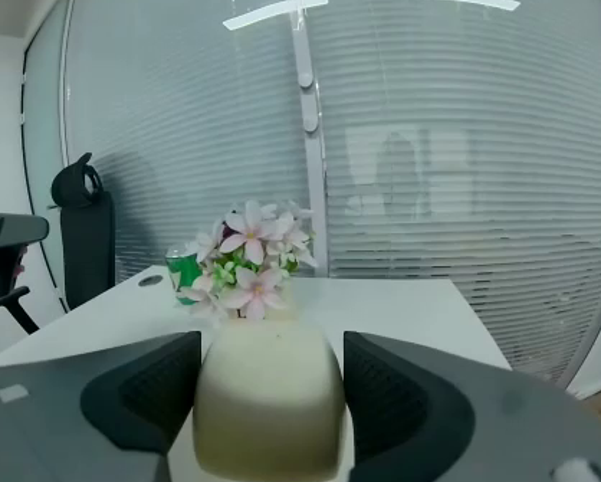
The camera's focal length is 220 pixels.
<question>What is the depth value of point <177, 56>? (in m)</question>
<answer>0.427</answer>
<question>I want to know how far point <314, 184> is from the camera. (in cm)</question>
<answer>46.7</answer>
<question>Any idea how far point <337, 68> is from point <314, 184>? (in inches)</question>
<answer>10.2</answer>
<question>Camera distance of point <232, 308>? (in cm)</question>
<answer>23.2</answer>
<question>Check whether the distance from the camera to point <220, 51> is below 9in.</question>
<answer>Nope</answer>
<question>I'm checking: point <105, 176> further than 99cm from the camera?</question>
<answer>Nope</answer>
